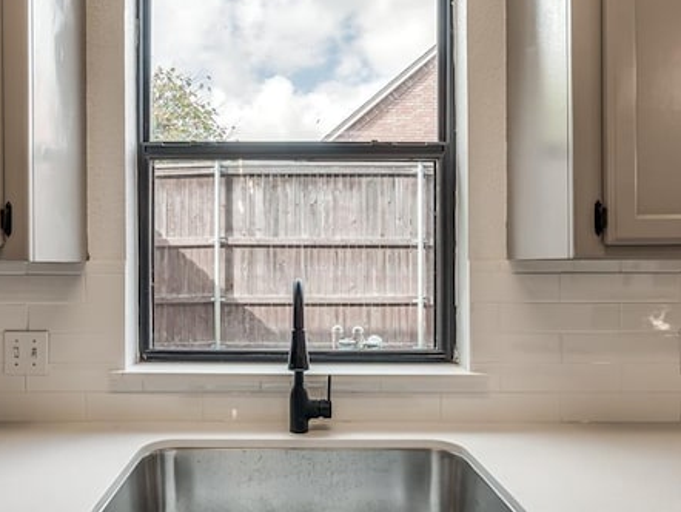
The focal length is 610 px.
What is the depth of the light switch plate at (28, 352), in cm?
162.5
